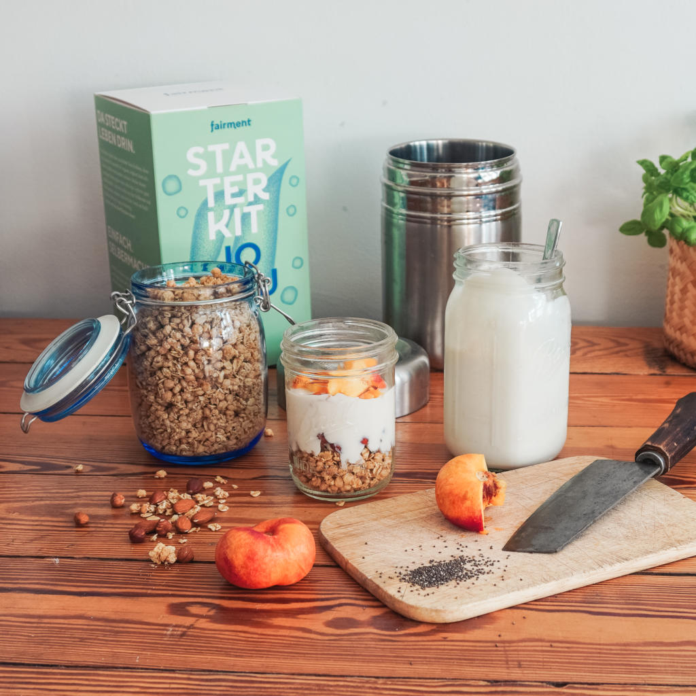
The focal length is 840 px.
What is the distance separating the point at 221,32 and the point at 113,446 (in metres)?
0.66

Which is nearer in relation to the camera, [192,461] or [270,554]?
[270,554]

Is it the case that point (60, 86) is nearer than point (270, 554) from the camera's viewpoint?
No

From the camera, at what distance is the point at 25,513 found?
2.82ft

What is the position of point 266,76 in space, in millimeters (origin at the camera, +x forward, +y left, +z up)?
(1290, 125, 417)

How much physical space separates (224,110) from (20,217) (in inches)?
20.1

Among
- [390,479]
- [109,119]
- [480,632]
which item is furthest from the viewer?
[109,119]

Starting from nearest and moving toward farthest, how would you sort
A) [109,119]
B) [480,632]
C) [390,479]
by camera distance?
1. [480,632]
2. [390,479]
3. [109,119]

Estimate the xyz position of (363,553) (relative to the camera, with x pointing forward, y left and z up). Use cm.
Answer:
(75, -1, -18)

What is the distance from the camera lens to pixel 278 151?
112 centimetres

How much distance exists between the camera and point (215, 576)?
2.44 ft

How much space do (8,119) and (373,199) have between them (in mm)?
594

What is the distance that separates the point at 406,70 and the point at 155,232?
48 centimetres

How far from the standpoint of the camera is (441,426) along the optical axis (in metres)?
1.05

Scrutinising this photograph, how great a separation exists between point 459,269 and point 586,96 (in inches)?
21.4

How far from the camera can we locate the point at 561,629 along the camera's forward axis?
2.17 feet

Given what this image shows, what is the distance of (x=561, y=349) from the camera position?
2.95ft

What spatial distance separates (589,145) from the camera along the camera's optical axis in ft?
4.26

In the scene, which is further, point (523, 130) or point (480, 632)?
point (523, 130)

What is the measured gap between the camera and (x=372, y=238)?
54.3 inches

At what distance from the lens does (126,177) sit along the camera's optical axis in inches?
44.5

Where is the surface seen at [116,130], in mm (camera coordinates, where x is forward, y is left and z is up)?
(1128, 311, 292)

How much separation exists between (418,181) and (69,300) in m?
0.66
